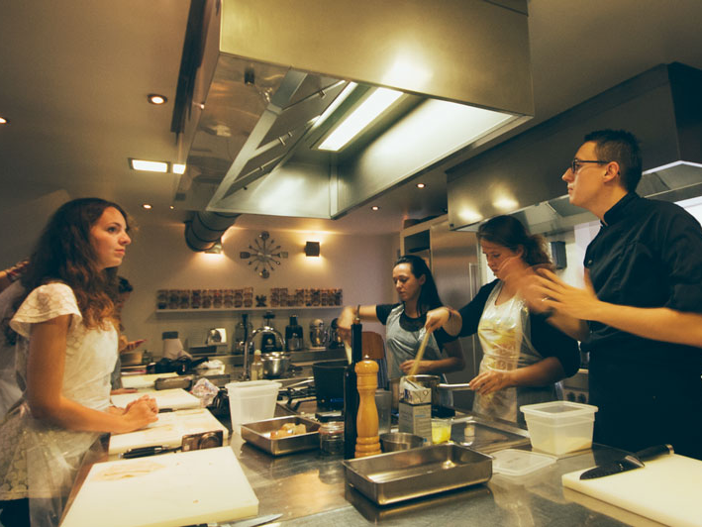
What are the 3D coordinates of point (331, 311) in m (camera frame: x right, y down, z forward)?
(-0.32, 0.77, 6.61)

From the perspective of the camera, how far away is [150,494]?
0.81m

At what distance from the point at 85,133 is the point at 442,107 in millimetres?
2438

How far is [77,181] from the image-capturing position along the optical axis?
12.2 ft

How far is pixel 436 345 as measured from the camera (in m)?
2.37

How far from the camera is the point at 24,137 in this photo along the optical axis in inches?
110

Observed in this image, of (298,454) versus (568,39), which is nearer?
(298,454)

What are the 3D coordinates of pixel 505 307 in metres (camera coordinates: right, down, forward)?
(0.70, 0.20, 1.88)

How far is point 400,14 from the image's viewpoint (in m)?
1.17

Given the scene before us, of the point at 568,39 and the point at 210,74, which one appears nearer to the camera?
the point at 210,74

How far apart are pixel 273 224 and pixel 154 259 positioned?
5.47ft

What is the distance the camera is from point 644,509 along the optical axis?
30.2 inches

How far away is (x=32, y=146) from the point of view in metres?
2.94

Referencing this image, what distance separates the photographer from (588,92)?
2401mm

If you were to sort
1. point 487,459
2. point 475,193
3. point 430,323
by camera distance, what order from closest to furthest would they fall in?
1. point 487,459
2. point 430,323
3. point 475,193

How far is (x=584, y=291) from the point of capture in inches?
51.0

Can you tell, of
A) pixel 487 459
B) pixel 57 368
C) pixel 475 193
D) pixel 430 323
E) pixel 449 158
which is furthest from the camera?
pixel 475 193

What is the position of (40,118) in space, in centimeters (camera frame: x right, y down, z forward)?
(-192, -90, 252)

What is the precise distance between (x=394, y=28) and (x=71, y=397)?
1.47 metres

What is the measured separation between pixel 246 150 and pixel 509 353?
1.36 m

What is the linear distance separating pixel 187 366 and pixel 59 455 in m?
2.07

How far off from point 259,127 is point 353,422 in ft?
2.80

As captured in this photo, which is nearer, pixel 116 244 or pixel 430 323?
pixel 116 244
